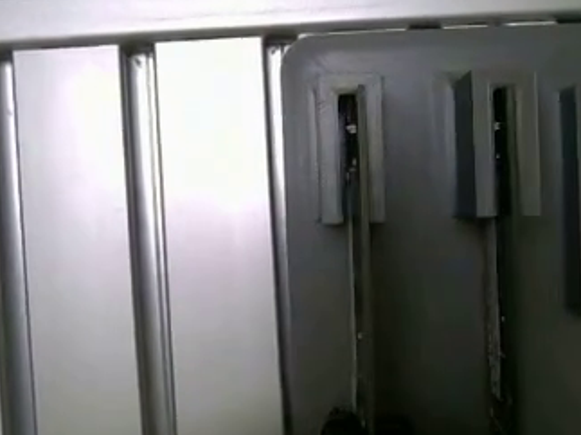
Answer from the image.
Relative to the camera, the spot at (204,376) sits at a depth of 19.5 cm.
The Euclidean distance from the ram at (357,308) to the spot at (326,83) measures 5.6 cm.
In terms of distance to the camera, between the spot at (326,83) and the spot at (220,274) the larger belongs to the spot at (220,274).
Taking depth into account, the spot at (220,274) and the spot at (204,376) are 2.9 cm apart.
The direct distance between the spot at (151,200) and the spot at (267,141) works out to 3.6 cm.
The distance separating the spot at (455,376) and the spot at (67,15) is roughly 14.2 cm.
